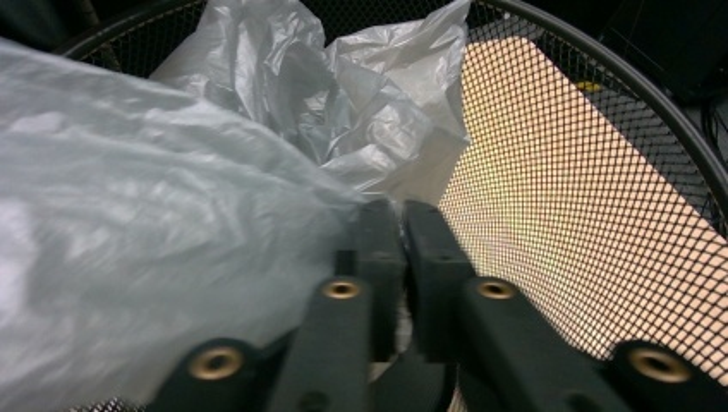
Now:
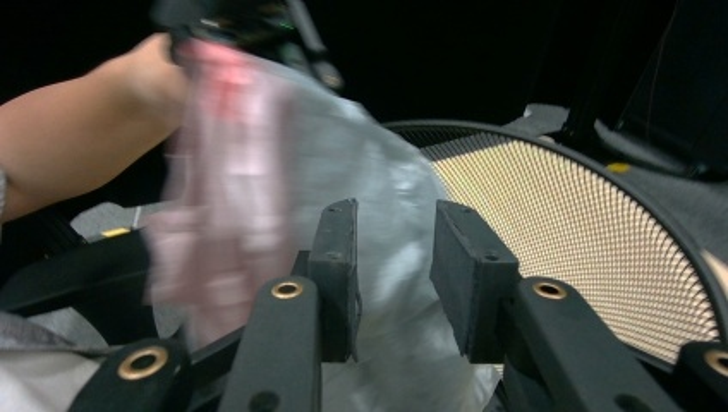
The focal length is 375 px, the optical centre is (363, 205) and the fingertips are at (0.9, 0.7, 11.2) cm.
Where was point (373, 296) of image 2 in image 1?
[70, 257]
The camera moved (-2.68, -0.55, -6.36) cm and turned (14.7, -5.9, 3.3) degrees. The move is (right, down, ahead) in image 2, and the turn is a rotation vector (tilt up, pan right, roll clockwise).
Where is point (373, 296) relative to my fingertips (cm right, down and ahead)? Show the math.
Match in image 1: (70, 257)
Lens distortion: small
Corrected for the turn = (70, 257) rotated by (-14.7, 5.9, -3.3) degrees = (115, 370)
Disparity in x = 115 − 373 = -258 px
Pixels from centre = 115 − 363 = -248 px
Depth = (focal length × move right − pixels from centre × move ahead) / disparity = (375 × (-2.68) − (-248) × (-6.36)) / (-258) = (-1005 − 1577.28) / (-258) = -2582.28 / (-258) = 10.0 cm
Right of the camera = (x − centre x) × depth / focal length = (373 − 363) × 10.0 / 375 = 0.3 cm
Down from the camera = (y − centre y) × depth / focal length = (296 − 205) × 10.0 / 375 = 2.4 cm
Offset = (right, down, depth) − fingertips = (0.3, 2.4, 10.0) − (0.9, 0.7, 11.2) = (-0.6, 1.7, -1.2) cm
Between the fingers? maybe
